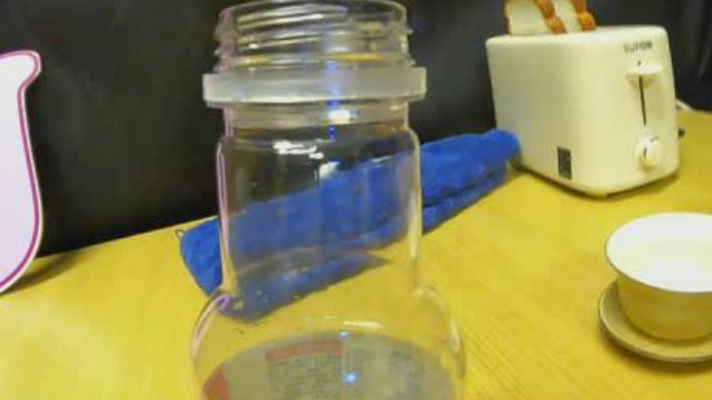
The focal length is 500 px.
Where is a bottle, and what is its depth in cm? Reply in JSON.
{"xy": [328, 341], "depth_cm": 8.2}
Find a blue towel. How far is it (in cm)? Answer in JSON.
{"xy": [342, 214], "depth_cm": 8.1}
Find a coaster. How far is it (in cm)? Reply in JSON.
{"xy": [666, 349], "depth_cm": 18.3}
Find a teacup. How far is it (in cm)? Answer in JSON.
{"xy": [686, 256], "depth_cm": 21.4}
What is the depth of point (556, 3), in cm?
45.1
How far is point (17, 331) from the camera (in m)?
0.355
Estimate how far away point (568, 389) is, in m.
0.197
